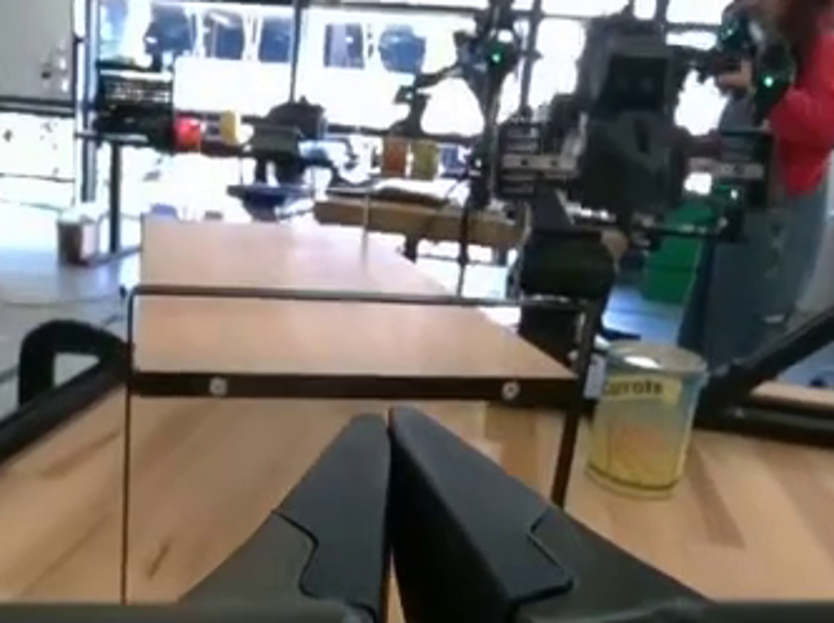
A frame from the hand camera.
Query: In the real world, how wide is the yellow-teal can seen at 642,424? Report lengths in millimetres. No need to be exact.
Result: 66 millimetres
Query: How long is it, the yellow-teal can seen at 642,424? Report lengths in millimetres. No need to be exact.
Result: 112 millimetres
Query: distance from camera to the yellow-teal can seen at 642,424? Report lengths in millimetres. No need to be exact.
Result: 579 millimetres
